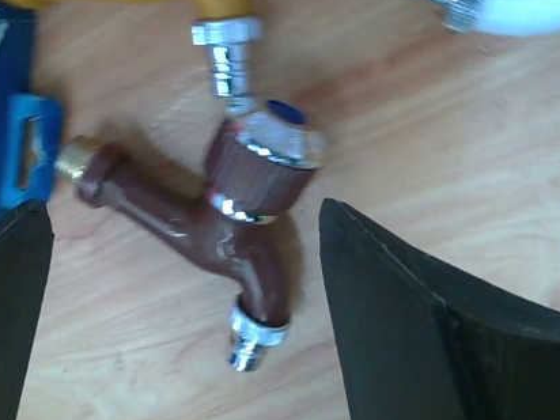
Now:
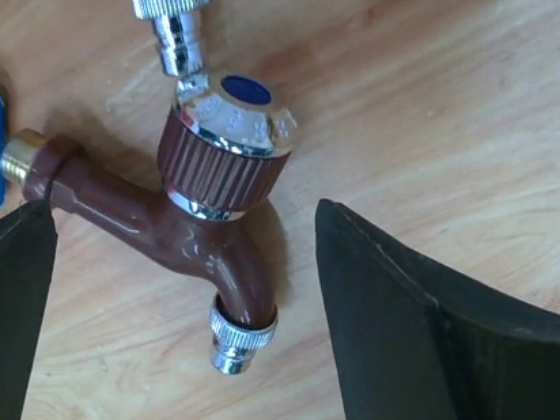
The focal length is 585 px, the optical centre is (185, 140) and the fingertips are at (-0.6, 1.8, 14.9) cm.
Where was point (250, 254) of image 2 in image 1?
[271, 261]
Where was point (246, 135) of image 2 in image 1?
[285, 146]
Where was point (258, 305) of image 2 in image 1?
[275, 308]
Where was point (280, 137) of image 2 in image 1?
[312, 153]
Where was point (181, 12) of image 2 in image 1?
[235, 45]
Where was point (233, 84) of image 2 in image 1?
[275, 106]
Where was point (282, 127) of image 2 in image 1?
[314, 144]
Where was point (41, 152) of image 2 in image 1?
[96, 156]
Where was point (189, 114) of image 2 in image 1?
[237, 126]
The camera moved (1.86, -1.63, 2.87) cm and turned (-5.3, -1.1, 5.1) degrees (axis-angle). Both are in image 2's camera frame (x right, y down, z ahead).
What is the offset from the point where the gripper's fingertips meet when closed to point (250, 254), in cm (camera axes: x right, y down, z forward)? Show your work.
Same point in image 1: (271, 261)
Lens distortion: small
With the camera's turn undone = (271, 261) rotated by (5.3, 1.1, -5.1) degrees = (289, 197)
Parallax in y = 197 - 254 = -57 px
Pixels from centre = 197 - 140 = 57 px
Depth = (focal length × move down - pixels from centre × move ahead) / parallax = (585 × (-1.63) - 57 × 2.87) / (-57) = (-953.55 - 163.59) / (-57) = -1117.14 / (-57) = 19.6 cm
Right of the camera = (x - centre x) × depth / focal length = (250 - 185) × 19.6 / 585 = 2.2 cm
Down from the camera = (y - centre y) × depth / focal length = (254 - 140) × 19.6 / 585 = 3.8 cm
From the fingertips = (right, down, depth) - fingertips = (2.2, 3.8, 19.6) - (-0.6, 1.8, 14.9) = (2.8, 2.0, 4.7) cm
Is that point where the fingertips would close? no
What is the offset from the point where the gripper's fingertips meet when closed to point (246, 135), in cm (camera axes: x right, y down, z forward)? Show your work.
Same point in image 1: (285, 146)
Lens distortion: small
With the camera's turn undone = (285, 146) rotated by (5.3, 1.1, -5.1) degrees = (295, 82)
Parallax in y = 82 - 135 = -53 px
Pixels from centre = 82 - 140 = -58 px
Depth = (focal length × move down - pixels from centre × move ahead) / parallax = (585 × (-1.63) - (-58) × 2.87) / (-53) = (-953.55 - (-166.46)) / (-53) = -787.09 / (-53) = 14.9 cm
Right of the camera = (x - centre x) × depth / focal length = (246 - 185) × 14.9 / 585 = 1.6 cm
Down from the camera = (y - centre y) × depth / focal length = (135 - 140) × 14.9 / 585 = -0.1 cm
From the fingertips = (right, down, depth) - fingertips = (1.6, -0.1, 14.9) - (-0.6, 1.8, 14.9) = (2.2, -1.9, 0.0) cm
Is that point where the fingertips would close? maybe
